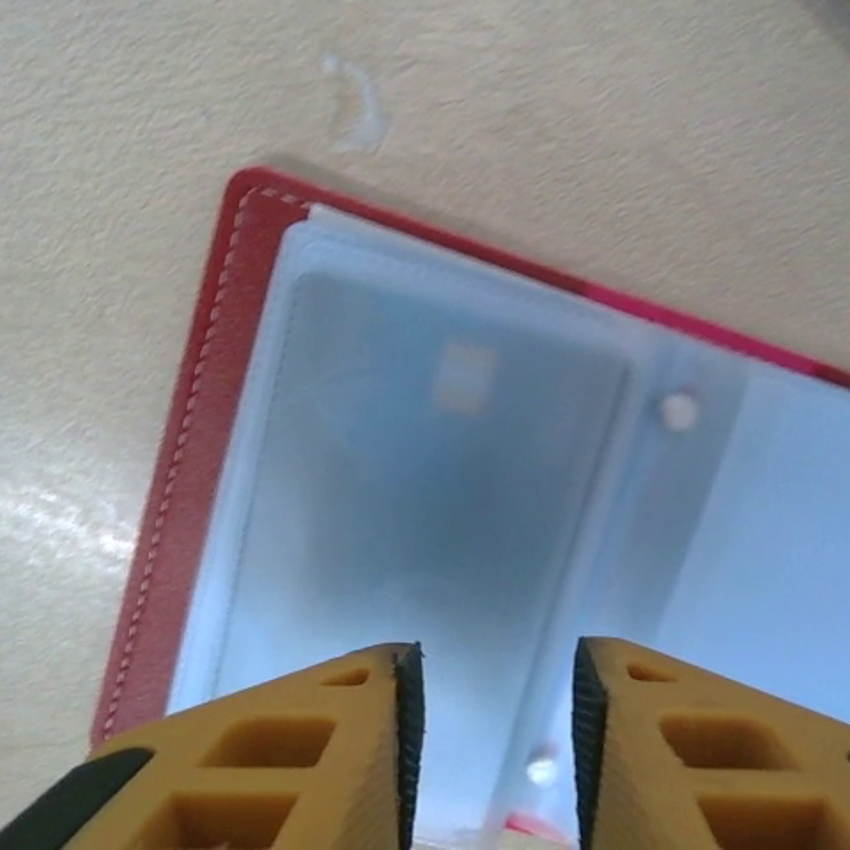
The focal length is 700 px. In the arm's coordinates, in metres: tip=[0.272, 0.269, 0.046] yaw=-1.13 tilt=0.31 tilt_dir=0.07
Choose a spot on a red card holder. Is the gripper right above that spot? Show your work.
Red card holder: pixel (819, 532)
Spot straight below the gripper: (480, 576)
Error right in the picture ≈ 0.064 m
Error up in the picture ≈ 0.006 m
Picture right, in the arm's axes = (cos(yaw), sin(yaw)) = (cos(-1.13), sin(-1.13)) = (0.427, -0.904)
Picture up, in the arm's axes = (-sin(yaw), cos(yaw)) = (0.904, 0.427)
Move = error right × picture right + error up × picture up = 0.064 × (0.427, -0.904) + 0.006 × (0.904, 0.427) = (0.033, -0.055) m
Goal = tip + move = (0.272, 0.269) + (0.033, -0.055) = (0.305, 0.214) m
Length of the move = √(0.033² + (-0.055)²) = 0.064 m
Lined up (within 0.02 m)? 0.064 ≥ 0.02, so no
